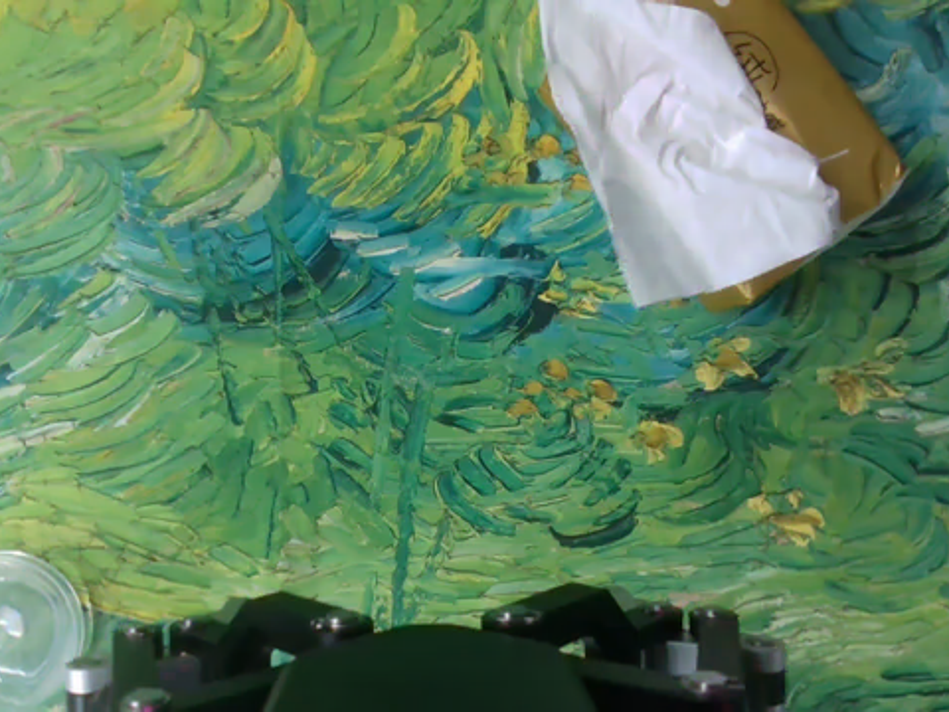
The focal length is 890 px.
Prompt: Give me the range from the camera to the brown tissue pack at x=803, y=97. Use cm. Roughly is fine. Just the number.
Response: 37

